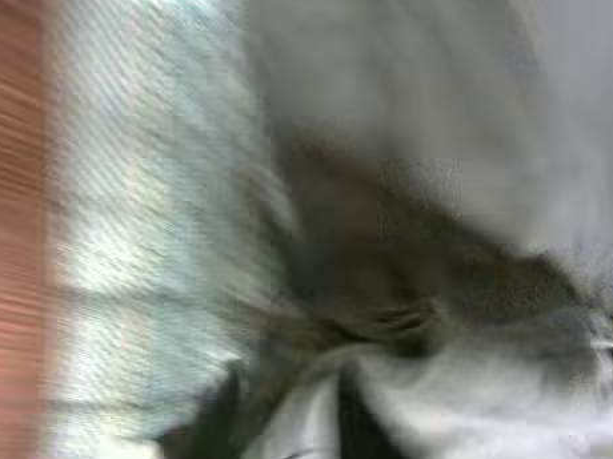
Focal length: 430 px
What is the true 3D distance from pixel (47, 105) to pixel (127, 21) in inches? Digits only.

1.1

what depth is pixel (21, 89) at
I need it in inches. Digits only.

3.8

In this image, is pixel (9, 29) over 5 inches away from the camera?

nope

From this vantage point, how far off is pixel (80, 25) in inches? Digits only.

3.9

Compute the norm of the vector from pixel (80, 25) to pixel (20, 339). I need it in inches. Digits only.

3.2

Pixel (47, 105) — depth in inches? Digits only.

4.0

